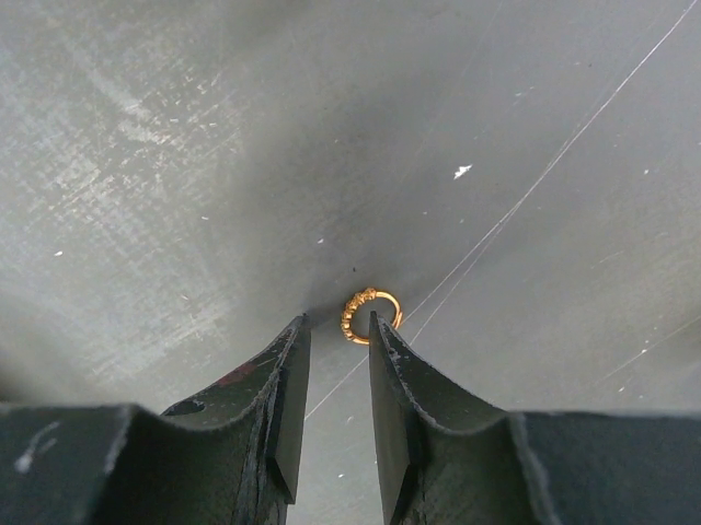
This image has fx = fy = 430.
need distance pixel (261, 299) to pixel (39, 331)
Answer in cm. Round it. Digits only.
7

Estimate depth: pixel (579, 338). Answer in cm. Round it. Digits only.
18

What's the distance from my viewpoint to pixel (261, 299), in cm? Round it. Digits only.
15

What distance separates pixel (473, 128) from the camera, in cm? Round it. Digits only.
14

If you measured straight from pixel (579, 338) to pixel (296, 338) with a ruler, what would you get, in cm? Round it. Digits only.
13

